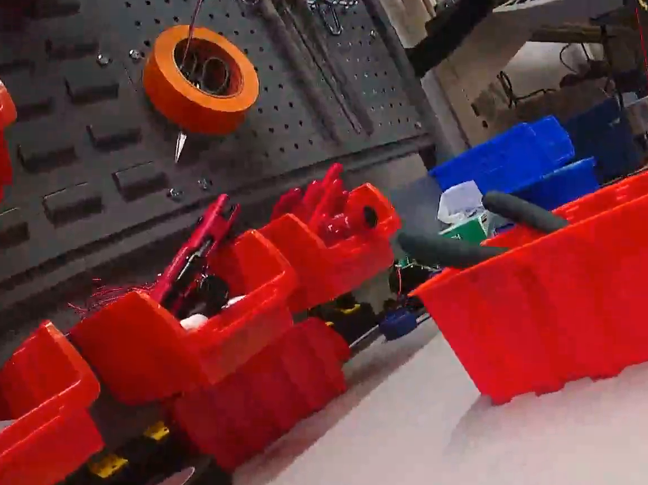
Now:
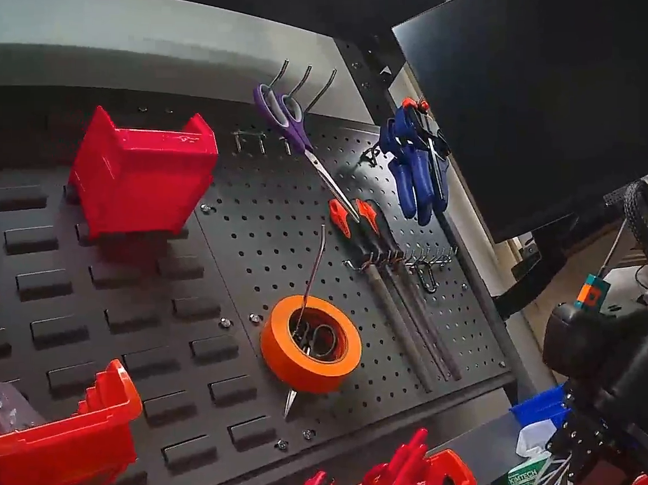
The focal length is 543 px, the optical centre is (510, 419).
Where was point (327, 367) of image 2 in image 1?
[220, 101]
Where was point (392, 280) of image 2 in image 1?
[291, 17]
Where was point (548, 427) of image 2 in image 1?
[471, 189]
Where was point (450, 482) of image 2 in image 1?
[372, 214]
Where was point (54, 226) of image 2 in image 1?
out of view
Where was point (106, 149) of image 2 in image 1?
out of view
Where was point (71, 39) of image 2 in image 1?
out of view
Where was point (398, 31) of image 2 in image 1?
out of view
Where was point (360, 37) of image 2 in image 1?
out of view
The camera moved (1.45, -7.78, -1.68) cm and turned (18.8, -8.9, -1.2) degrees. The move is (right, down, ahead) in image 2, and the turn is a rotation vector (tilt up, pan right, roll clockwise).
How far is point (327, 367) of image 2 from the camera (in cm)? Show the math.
In image 1: (220, 101)
Lens distortion: too large to triangulate
Estimated depth ~ 61.0 cm
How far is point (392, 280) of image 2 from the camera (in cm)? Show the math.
In image 1: (291, 17)
Lens distortion: too large to triangulate
Estimated depth ~ 80.6 cm
